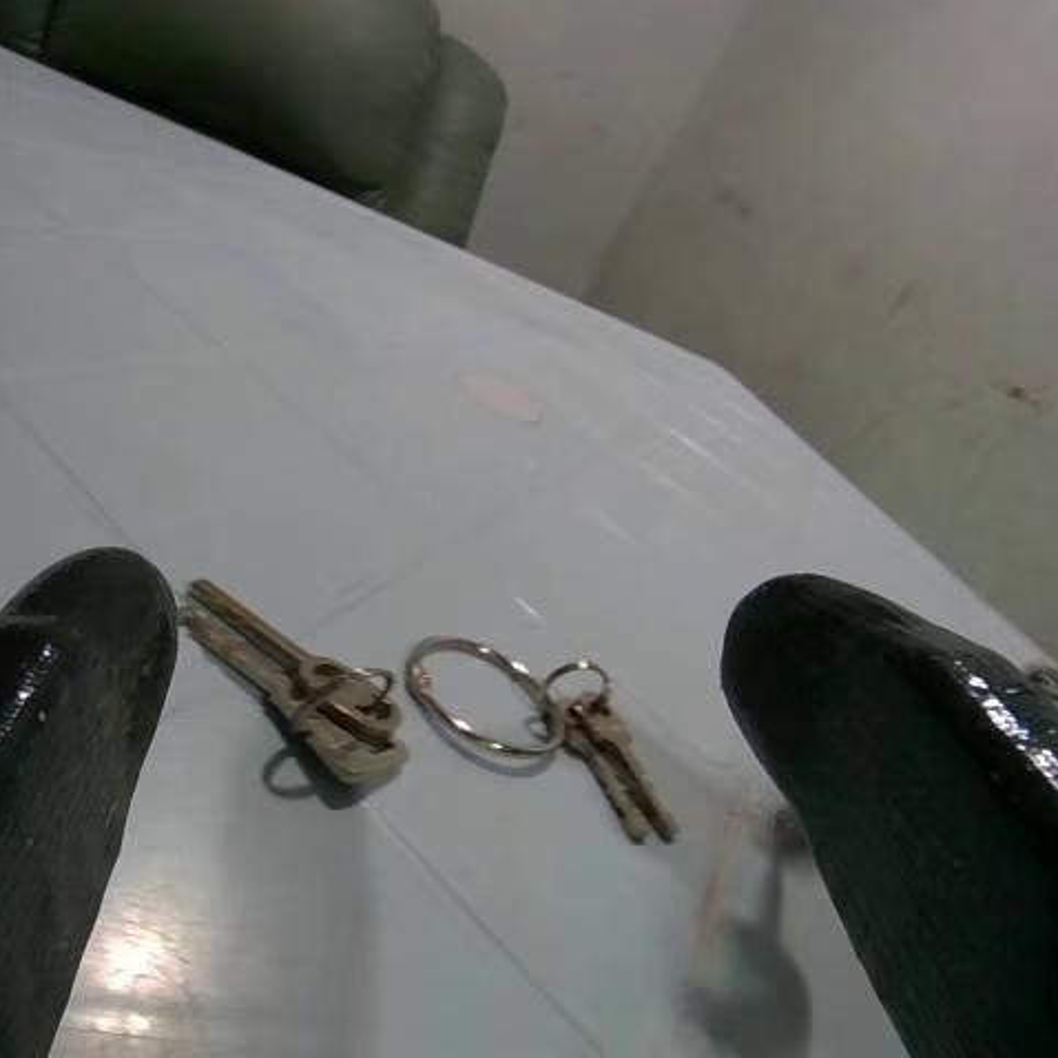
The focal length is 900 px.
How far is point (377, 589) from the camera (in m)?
0.245
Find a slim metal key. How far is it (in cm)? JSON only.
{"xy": [330, 702], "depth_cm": 18.5}
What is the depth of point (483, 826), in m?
0.184
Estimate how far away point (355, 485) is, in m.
0.295
